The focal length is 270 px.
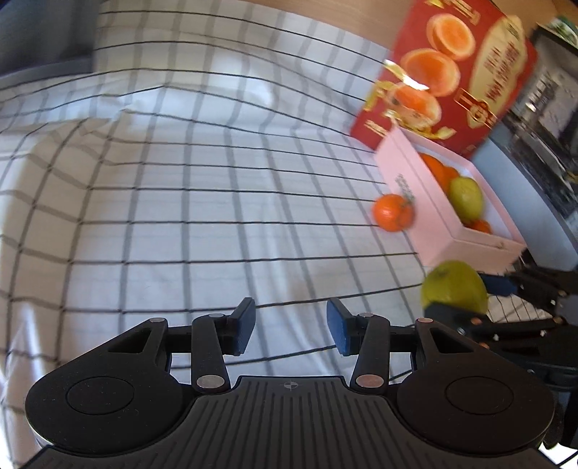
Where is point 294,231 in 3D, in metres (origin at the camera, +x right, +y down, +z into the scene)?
(0.005, -0.005, 0.249)

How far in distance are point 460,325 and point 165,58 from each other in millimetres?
400

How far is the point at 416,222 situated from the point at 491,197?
215mm

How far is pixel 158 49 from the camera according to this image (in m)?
0.246

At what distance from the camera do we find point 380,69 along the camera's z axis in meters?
0.380

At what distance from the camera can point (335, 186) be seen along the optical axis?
316mm

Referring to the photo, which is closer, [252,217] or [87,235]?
[87,235]

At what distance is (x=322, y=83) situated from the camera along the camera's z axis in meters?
0.385

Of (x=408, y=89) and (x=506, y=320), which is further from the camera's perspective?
(x=408, y=89)

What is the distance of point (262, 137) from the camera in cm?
33.6

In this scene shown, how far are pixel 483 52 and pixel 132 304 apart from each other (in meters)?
0.538

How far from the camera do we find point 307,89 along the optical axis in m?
0.349

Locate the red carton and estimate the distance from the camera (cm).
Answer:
(452, 72), 29.4 cm

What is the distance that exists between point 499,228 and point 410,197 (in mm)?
202

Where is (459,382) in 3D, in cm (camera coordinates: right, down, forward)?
(4.5, 3.8, 5.3)

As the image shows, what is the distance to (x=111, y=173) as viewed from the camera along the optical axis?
0.717 feet

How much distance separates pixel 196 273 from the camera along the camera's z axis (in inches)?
7.54

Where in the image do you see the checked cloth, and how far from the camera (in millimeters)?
[181,201], 228 millimeters

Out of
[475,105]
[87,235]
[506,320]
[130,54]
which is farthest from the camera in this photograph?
[475,105]

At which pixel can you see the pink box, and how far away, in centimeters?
[444, 233], 25.2 centimeters
